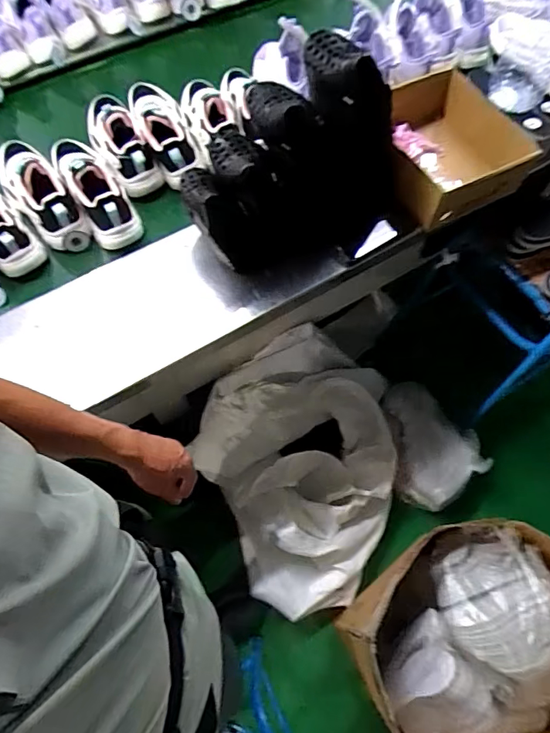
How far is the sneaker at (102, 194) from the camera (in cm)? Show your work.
Edges: (67, 138), (127, 247)
Actual span across the line of sight ≈ 23.5 cm
Span in the image = √((127 − 67)² + (247 − 138)²) = 124 px
Focal length ≈ 470 px
Depth = focal length × actual span / span in the image = 470 × 23.5 / 124 = 89.1 cm
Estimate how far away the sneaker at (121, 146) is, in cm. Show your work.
Edges: (93, 99), (149, 195)
Actual span across the line of sight ≈ 22.3 cm
Span in the image = √((149 − 93)² + (195 − 99)²) = 111 px
Depth = focal length × actual span / span in the image = 470 × 22.3 / 111 = 94.4 cm
